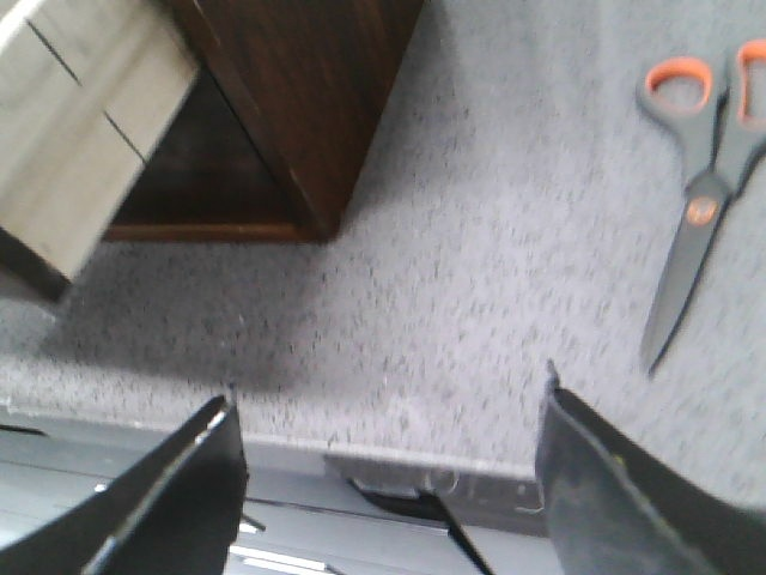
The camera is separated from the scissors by 0.292 metres.
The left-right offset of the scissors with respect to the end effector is 0.168 metres to the right.
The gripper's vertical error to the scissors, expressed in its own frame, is 0.031 metres up.
